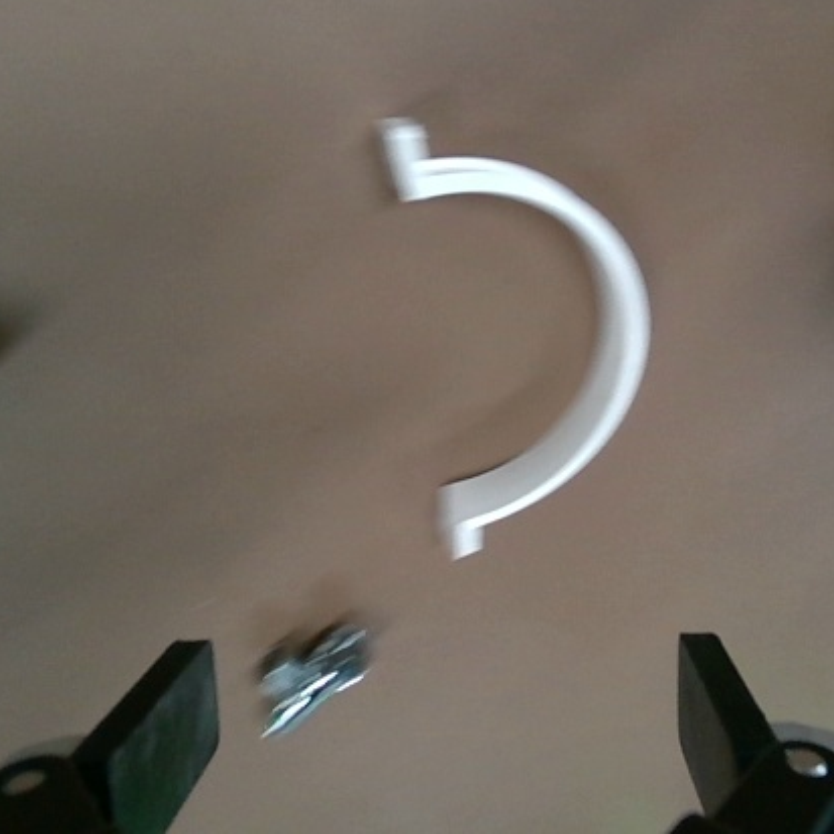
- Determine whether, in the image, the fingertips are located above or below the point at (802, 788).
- above
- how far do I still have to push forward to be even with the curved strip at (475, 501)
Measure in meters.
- about 0.18m
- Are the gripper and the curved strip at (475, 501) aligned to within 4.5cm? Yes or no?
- yes
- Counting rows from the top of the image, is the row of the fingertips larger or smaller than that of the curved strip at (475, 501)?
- larger
